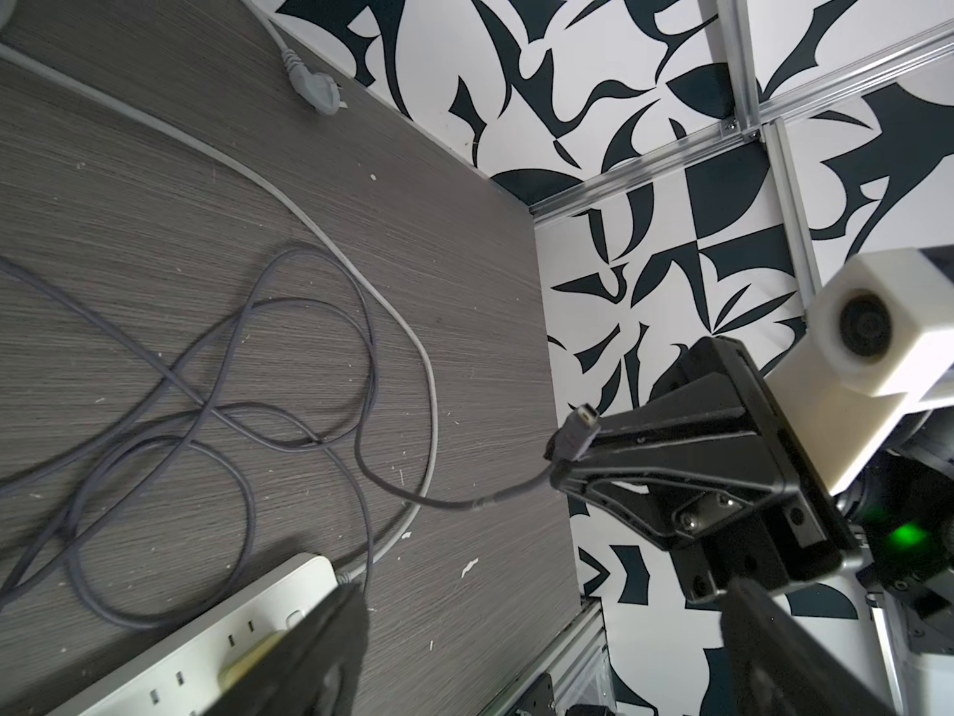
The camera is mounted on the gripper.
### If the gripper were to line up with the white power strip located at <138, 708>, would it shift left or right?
left

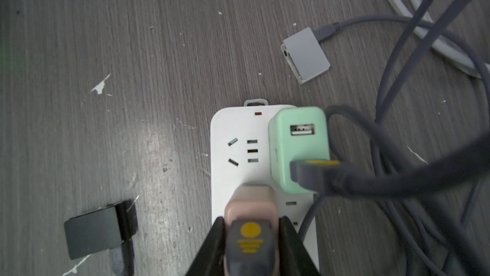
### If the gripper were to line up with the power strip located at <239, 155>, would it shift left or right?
left

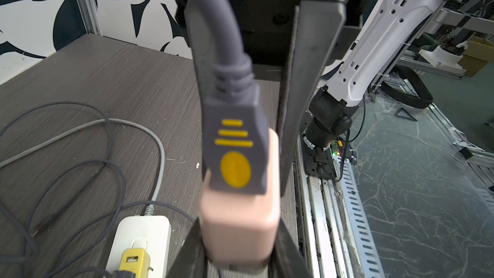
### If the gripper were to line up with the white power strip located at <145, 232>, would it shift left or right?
left

